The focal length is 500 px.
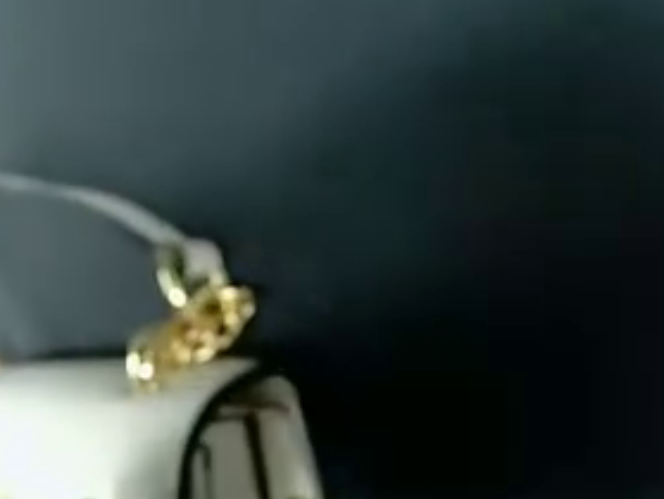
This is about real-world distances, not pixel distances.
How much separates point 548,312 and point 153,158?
0.119 m

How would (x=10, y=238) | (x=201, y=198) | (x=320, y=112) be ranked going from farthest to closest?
(x=10, y=238)
(x=201, y=198)
(x=320, y=112)

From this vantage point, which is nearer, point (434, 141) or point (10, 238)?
point (434, 141)

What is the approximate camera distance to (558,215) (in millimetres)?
101

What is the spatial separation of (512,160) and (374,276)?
4.3 centimetres

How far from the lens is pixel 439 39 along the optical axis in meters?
0.107

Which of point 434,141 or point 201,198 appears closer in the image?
point 434,141

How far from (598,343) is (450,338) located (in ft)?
0.116

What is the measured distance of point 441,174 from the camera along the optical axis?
0.366 ft

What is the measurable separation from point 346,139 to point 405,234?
0.087ft

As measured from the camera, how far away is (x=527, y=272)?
0.105m

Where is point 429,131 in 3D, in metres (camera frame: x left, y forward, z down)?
(-0.023, 0.111, -0.026)

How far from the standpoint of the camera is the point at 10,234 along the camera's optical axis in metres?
0.194

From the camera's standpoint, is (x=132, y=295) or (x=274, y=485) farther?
(x=132, y=295)

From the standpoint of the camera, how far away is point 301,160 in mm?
127

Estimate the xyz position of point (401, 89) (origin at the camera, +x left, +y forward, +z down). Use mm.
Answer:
(-17, 113, -37)

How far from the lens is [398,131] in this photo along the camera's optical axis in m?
0.115

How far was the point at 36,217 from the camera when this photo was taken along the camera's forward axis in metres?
0.183

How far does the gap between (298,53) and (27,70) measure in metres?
0.128

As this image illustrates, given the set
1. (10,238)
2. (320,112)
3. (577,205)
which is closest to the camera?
(577,205)

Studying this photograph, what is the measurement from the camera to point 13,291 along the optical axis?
0.657ft

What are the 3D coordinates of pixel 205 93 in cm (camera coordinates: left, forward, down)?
(3.4, 13.6, -4.5)

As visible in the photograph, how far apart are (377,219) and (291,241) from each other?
2.4 cm
